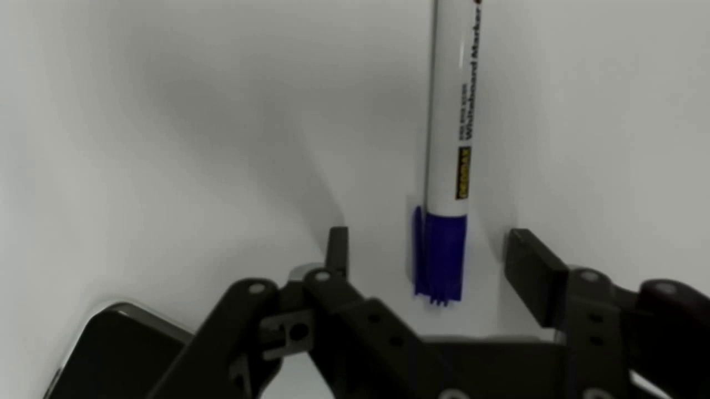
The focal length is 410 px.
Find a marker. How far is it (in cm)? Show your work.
Position in the image: (440, 225)
Endpoints: (428, 149), (471, 153)
Size in the image = √((471 − 428)² + (153 − 149)²) = 43 px
Physical size ≈ 1.6 cm
Distance = focal length × physical size ÷ size in the image = 410 × 1.6 ÷ 43 = 15.3 cm
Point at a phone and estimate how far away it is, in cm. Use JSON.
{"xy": [129, 345], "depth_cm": 17.1}
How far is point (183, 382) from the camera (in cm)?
8.2
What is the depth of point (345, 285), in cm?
11.7
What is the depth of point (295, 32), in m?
0.15
